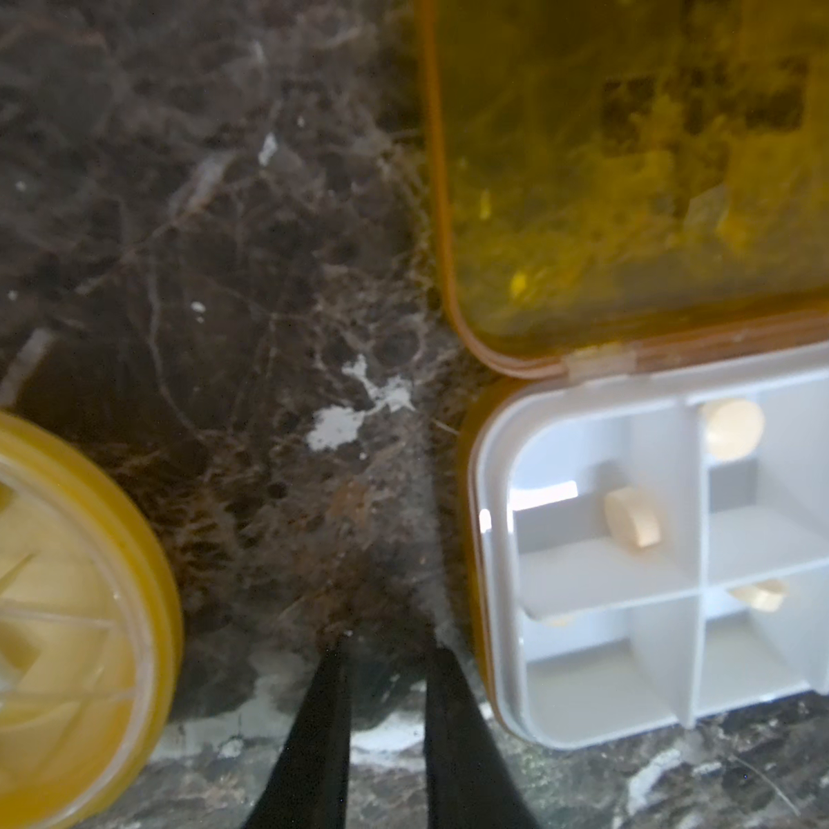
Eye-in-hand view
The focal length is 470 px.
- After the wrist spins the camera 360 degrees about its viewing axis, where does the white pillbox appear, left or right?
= right
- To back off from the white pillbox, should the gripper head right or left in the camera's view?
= left
